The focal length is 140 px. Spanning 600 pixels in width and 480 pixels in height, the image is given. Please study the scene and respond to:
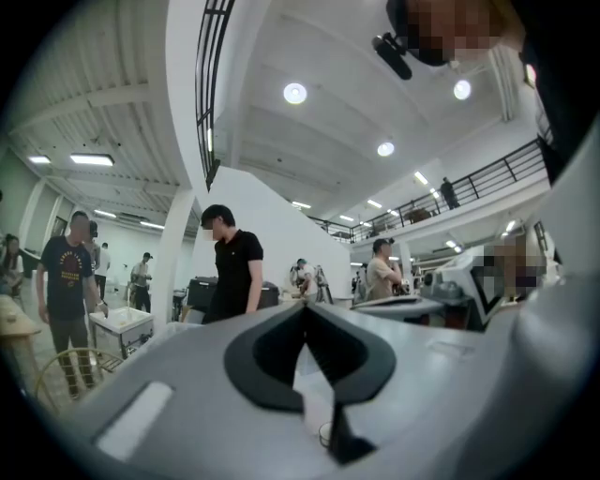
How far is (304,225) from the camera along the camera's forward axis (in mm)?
3762

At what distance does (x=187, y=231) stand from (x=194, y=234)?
26.4cm

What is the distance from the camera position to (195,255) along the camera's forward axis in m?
2.332

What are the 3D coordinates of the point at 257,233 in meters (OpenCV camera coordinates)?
(-0.982, -0.007, 3.063)

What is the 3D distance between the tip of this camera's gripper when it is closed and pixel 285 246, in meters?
3.253

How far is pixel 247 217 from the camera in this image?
3048 millimetres

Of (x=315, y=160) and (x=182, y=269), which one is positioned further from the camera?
(x=315, y=160)

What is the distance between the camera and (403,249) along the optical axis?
13.918 ft

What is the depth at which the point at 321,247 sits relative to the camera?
3837 mm

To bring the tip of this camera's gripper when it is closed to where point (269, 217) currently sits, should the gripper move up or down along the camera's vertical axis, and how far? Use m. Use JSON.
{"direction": "up", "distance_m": 0.466}

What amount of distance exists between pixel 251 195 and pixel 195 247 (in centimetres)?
171.0

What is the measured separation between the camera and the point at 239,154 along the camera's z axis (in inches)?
205.96

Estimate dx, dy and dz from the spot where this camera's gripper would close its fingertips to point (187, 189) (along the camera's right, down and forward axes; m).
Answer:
(-1.800, -0.749, 1.697)

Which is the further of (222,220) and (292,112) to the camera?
(292,112)

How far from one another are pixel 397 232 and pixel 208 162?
6.136 metres

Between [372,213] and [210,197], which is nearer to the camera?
[210,197]

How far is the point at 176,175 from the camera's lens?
150.8 cm

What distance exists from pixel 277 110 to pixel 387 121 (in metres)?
3.770

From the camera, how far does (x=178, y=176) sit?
1.538m

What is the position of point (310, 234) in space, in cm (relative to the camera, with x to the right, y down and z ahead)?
(25.1, 1.7, 378.5)

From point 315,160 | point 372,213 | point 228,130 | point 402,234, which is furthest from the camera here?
point 372,213

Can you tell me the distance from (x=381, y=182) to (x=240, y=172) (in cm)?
637.5

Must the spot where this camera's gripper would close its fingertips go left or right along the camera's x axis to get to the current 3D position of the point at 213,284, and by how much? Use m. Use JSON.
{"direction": "left", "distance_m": 1.261}

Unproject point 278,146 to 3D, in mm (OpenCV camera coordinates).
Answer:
(-904, -3513, 5106)

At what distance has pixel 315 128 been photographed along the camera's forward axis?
4.381 meters

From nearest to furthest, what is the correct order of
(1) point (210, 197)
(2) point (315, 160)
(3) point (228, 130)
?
(1) point (210, 197) → (3) point (228, 130) → (2) point (315, 160)

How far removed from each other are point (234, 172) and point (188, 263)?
331.5 cm
